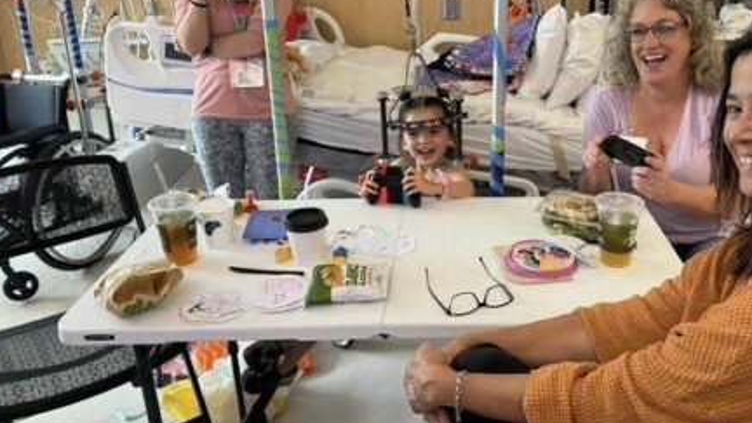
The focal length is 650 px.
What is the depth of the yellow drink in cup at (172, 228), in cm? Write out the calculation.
Endpoints: (178, 190), (178, 266)
Physical span ≈ 15.7 cm
Span in the image = 266 − 190 = 76 px
Depth = focal length × physical span ÷ span in the image = 650 × 15.7 ÷ 76 = 134.3 cm
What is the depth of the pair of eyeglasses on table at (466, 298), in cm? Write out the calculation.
Endpoints: (430, 298), (504, 282)
Physical span ≈ 14.1 cm
Span in the image = √((504 − 430)² + (298 − 282)²) = 76 px
Depth = focal length × physical span ÷ span in the image = 650 × 14.1 ÷ 76 = 120.6 cm
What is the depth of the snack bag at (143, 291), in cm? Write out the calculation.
Endpoints: (95, 297), (182, 270)
Physical span ≈ 16.8 cm
Span in the image = √((182 − 95)² + (297 − 270)²) = 91 px
Depth = focal length × physical span ÷ span in the image = 650 × 16.8 ÷ 91 = 120.0 cm
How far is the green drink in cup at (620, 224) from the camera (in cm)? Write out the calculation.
Endpoints: (616, 191), (623, 267)
Physical span ≈ 15.4 cm
Span in the image = √((623 − 616)² + (267 − 191)²) = 76 px
Depth = focal length × physical span ÷ span in the image = 650 × 15.4 ÷ 76 = 131.7 cm
